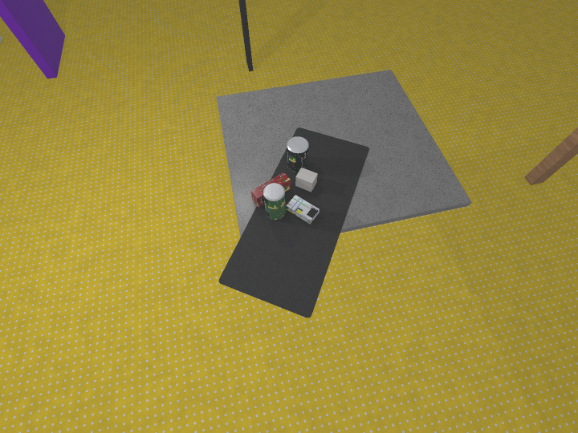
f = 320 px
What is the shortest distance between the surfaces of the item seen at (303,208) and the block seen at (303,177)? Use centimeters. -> 4.9 cm
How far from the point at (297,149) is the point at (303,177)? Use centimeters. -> 9.4 cm
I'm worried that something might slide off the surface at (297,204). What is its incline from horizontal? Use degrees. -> 0 deg
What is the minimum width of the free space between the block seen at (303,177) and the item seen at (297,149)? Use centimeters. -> 1.8 cm
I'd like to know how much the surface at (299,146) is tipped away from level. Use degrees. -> 1 deg
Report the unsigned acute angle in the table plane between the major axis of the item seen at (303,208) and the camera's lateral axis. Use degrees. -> 36 deg
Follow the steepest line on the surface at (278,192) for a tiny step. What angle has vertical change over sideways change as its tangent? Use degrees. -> 1 deg
